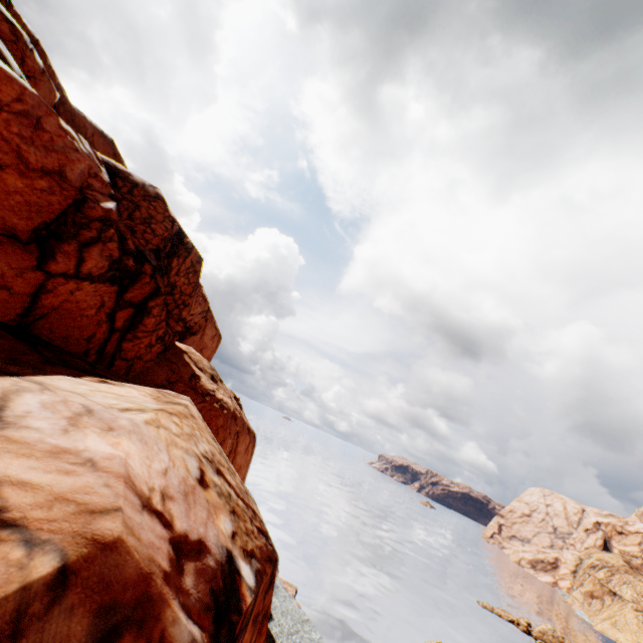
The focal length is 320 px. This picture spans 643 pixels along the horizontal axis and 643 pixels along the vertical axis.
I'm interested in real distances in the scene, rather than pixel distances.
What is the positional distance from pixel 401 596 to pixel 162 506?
54061mm

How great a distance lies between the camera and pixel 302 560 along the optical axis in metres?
41.8

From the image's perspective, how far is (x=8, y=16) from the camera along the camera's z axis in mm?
15812

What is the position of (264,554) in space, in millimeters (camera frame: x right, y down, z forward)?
(-1080, 4425, 6117)

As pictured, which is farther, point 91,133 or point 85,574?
point 91,133

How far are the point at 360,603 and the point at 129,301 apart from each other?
43.3 m

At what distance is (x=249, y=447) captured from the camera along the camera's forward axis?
2758 cm

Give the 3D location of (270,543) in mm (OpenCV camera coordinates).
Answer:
(-1061, 4632, 6723)

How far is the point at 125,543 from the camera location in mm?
3350

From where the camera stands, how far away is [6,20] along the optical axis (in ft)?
51.3

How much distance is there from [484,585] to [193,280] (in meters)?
84.1

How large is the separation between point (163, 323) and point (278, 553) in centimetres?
3922

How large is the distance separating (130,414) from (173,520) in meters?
2.11

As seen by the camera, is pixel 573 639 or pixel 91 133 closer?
pixel 91 133

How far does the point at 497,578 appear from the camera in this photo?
75812 millimetres

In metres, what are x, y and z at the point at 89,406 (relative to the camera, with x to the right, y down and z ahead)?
(-3.89, 1.42, 5.39)

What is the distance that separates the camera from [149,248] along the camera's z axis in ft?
43.2

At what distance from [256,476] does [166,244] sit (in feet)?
229

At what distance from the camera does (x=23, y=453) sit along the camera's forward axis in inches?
150

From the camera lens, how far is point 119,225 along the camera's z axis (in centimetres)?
1200

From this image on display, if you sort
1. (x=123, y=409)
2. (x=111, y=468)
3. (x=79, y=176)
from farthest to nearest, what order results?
(x=79, y=176), (x=123, y=409), (x=111, y=468)

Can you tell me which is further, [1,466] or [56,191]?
[56,191]

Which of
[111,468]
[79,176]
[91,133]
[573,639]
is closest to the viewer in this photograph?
[111,468]
